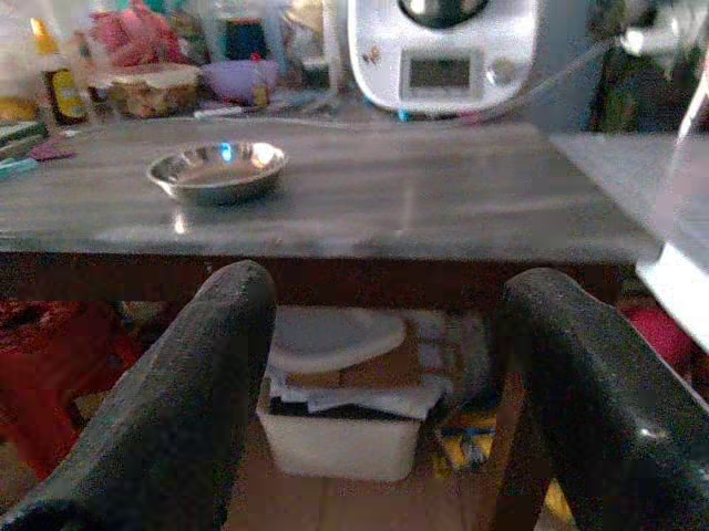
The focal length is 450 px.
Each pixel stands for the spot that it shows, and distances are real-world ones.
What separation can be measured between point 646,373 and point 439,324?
0.871 meters

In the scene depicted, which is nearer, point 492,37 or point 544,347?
point 544,347

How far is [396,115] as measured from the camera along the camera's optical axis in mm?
683

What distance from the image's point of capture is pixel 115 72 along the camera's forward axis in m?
0.738

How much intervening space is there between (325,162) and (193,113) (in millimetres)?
357

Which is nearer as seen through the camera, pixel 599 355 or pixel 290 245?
pixel 599 355

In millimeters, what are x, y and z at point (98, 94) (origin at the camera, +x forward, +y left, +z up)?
(741, 426, 274)

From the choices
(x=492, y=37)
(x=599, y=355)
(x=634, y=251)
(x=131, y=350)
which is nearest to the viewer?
(x=599, y=355)

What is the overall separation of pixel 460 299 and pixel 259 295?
12.25 inches

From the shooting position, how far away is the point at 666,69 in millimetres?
644

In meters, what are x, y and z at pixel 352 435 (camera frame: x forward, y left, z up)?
(0.852, 0.004, -0.335)

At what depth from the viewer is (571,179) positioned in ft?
1.492

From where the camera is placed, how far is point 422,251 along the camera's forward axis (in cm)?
36.2

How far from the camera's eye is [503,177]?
1.518 feet

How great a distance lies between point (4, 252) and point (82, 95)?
45.1cm

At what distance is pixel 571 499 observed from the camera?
7.3 cm

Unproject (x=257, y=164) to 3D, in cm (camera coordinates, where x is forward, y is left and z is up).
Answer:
(48.3, 10.5, 10.3)

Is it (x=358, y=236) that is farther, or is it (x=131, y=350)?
(x=131, y=350)

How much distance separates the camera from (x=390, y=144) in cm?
56.7

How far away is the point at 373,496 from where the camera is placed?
0.884 meters

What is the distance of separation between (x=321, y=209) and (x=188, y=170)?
17.0 cm

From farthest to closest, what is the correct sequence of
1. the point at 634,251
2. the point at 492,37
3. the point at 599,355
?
the point at 492,37
the point at 634,251
the point at 599,355

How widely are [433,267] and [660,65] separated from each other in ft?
1.830
